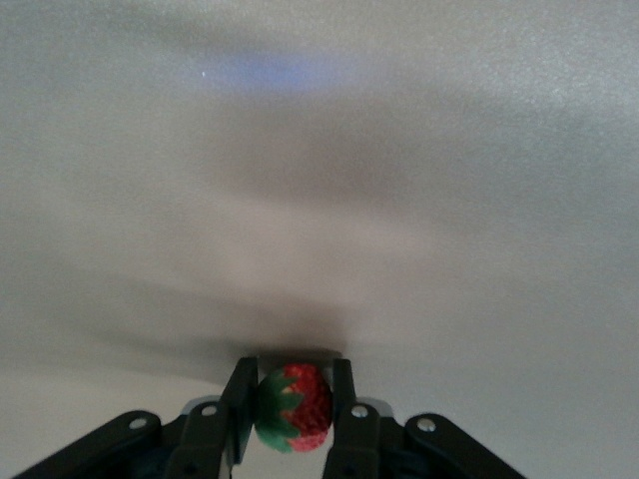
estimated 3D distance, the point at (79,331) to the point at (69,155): 7.2 centimeters
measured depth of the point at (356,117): 11.9 centimeters
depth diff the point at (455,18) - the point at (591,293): -3.8 centimeters
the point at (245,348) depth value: 15.6 centimeters
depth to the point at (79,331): 15.2 centimeters
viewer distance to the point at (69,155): 12.3 centimeters
